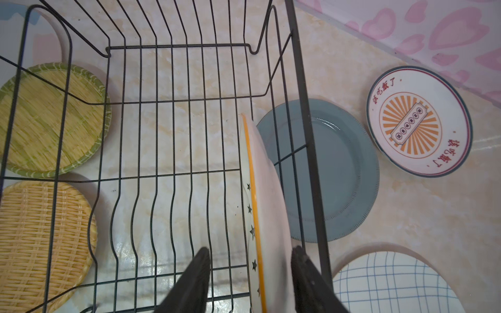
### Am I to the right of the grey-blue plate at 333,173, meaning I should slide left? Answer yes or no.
No.

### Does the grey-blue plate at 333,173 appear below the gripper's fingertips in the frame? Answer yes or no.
No.

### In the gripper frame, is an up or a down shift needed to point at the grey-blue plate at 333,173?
In the tool frame, the vertical direction toward the grey-blue plate at 333,173 is down.

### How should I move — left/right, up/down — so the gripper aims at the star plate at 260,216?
It needs 0.2 inches to the right and 1.1 inches up.

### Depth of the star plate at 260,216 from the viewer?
3.2 inches, roughly.

